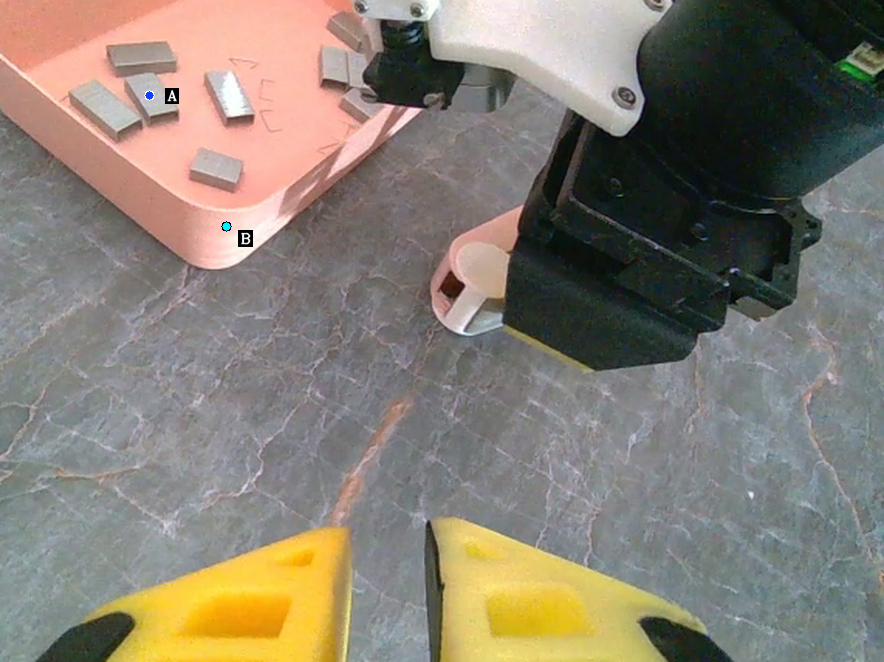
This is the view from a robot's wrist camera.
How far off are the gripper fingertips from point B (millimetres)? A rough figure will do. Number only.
130
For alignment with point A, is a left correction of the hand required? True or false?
True.
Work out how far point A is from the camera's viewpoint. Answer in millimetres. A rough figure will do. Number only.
243
